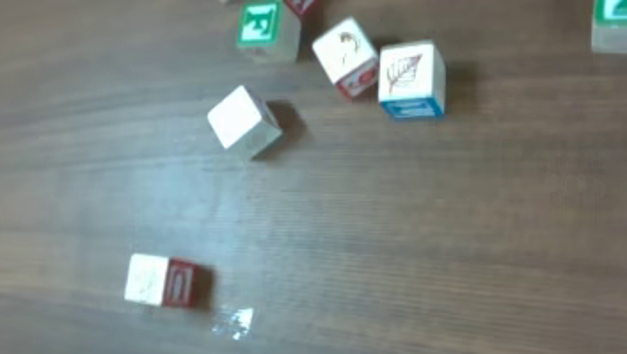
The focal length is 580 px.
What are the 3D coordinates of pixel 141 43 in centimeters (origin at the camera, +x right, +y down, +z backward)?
(-13.7, -10.6, -44.7)

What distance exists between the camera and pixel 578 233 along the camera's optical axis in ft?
0.959

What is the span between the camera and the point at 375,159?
0.343 metres

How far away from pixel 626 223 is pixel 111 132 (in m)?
0.346

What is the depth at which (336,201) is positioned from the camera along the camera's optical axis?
1.137 ft

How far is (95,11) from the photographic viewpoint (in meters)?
0.480

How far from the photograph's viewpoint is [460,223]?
0.315 m

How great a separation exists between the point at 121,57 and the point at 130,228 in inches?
5.63

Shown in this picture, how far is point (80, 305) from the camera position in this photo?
40.8 centimetres

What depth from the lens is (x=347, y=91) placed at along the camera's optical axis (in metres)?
0.346

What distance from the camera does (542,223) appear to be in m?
0.300

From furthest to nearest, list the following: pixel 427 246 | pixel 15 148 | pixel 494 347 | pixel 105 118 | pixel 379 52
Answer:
1. pixel 15 148
2. pixel 105 118
3. pixel 379 52
4. pixel 427 246
5. pixel 494 347

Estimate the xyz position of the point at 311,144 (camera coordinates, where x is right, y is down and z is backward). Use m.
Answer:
(-0.002, -0.020, -0.363)

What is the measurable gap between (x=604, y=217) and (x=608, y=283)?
0.102 feet

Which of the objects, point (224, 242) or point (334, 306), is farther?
point (224, 242)

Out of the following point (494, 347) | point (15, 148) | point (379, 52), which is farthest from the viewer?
point (15, 148)

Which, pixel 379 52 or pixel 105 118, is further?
pixel 105 118

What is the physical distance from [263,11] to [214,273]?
170 mm

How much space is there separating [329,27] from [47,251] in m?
0.275

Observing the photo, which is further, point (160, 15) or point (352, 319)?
point (160, 15)

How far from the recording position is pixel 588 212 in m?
0.292

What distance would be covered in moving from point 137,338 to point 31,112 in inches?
9.18

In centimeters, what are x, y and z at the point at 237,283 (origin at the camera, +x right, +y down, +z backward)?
(-4.9, 6.7, -36.0)
